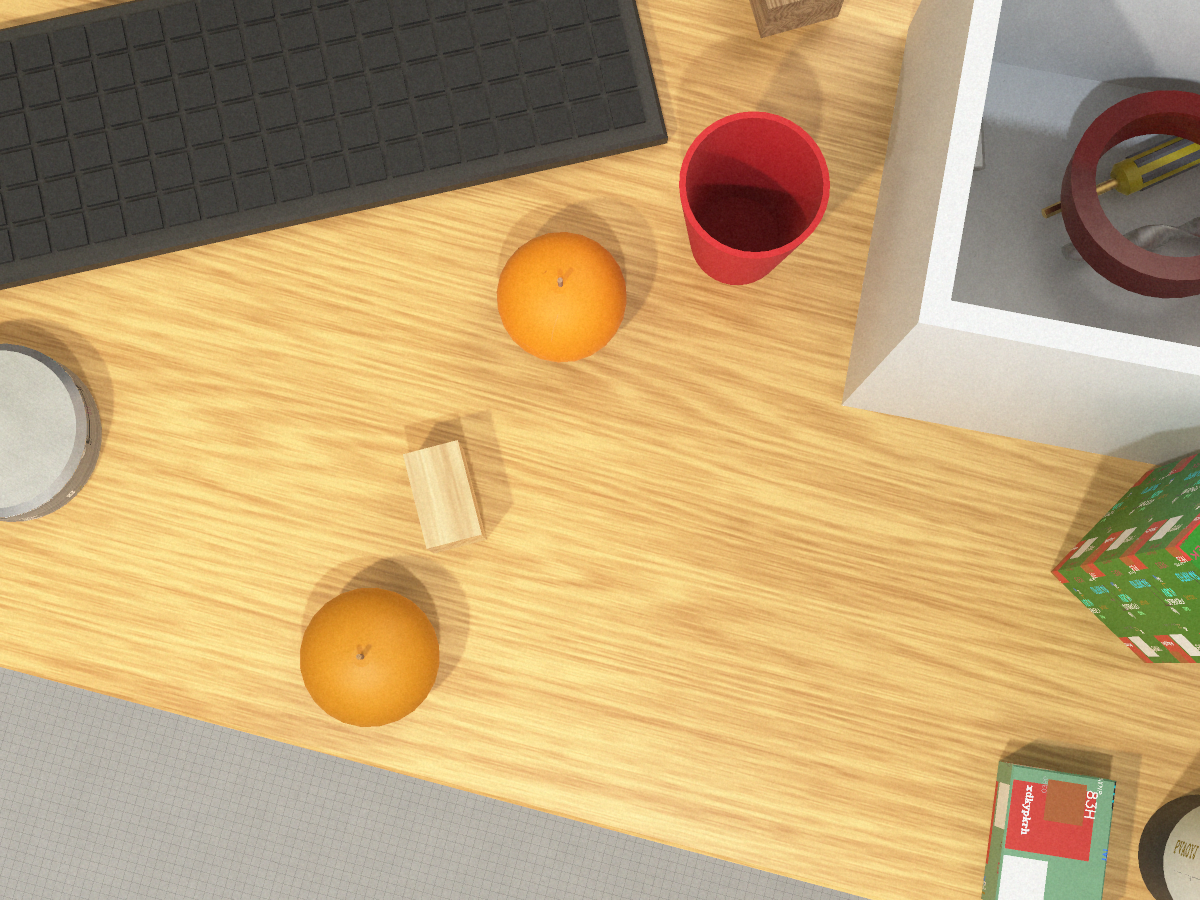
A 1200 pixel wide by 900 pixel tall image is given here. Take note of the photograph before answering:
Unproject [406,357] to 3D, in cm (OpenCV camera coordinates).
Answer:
(-9.7, -4.7, 90.7)

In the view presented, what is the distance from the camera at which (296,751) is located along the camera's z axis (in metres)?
1.800

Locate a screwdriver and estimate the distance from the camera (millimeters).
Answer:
[1146,168], 898 millimeters

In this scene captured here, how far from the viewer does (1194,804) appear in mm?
850

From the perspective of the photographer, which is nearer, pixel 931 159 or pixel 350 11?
pixel 931 159

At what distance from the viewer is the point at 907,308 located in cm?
72.5

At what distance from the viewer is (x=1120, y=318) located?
90.7cm

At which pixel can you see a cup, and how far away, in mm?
(751, 194), 906 mm

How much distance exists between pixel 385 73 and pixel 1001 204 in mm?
319

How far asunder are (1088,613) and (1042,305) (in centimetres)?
15.6

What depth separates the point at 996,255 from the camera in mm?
911

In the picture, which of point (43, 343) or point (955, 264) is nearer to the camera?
point (955, 264)

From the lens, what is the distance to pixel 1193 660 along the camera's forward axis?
0.812 meters

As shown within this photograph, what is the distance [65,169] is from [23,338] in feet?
0.287

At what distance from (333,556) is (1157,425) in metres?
0.397

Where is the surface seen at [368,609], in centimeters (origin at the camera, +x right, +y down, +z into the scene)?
(-10.8, 7.4, 83.8)

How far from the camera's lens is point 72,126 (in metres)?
0.904

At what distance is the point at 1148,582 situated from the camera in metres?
0.770

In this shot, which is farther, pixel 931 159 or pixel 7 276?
pixel 7 276
